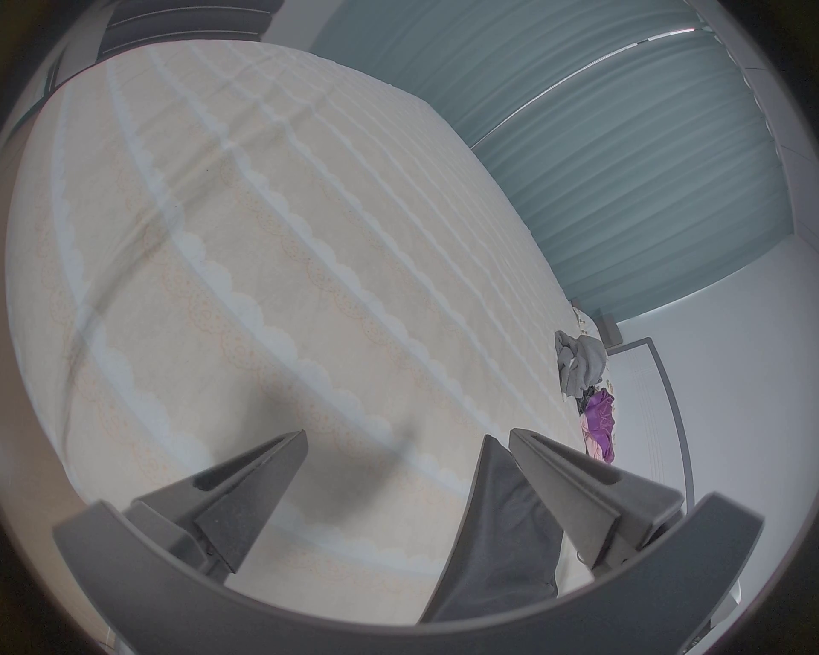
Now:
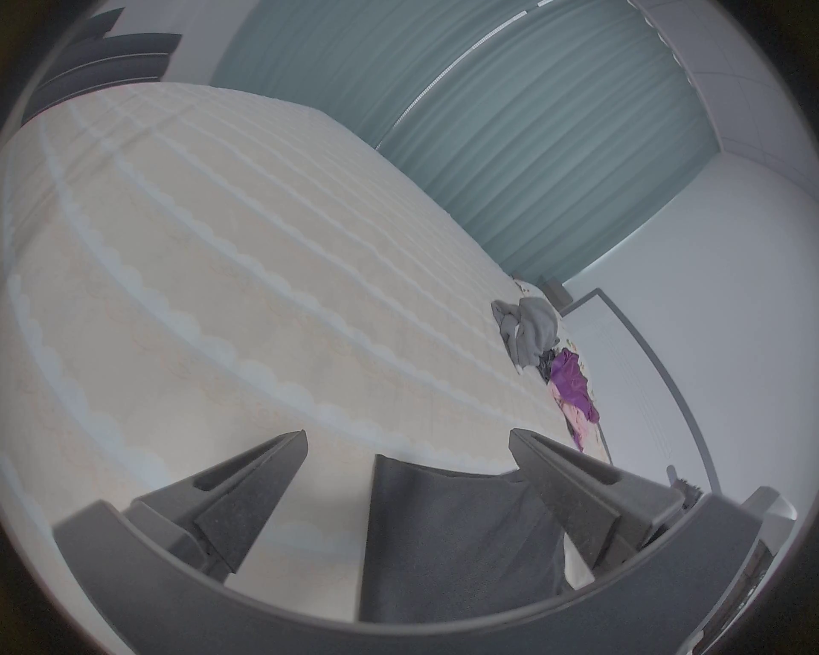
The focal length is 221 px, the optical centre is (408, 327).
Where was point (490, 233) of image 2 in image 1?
[561, 256]
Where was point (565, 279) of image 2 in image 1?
[620, 319]
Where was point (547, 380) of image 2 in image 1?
[581, 412]
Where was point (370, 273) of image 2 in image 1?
[488, 299]
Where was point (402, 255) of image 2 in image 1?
[503, 281]
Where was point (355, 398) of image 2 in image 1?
[480, 396]
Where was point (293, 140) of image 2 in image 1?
[421, 144]
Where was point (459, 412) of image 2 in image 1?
[525, 419]
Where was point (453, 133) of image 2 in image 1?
[548, 150]
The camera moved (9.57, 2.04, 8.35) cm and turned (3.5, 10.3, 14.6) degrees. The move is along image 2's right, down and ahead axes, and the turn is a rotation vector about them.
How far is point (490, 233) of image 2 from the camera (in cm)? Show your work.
Same point in image 1: (561, 256)
Lens distortion: too large to triangulate
Estimated depth ≈ 141.4 cm
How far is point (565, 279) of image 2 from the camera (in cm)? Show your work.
Same point in image 1: (620, 319)
Lens distortion: too large to triangulate
Estimated depth ≈ 153.8 cm
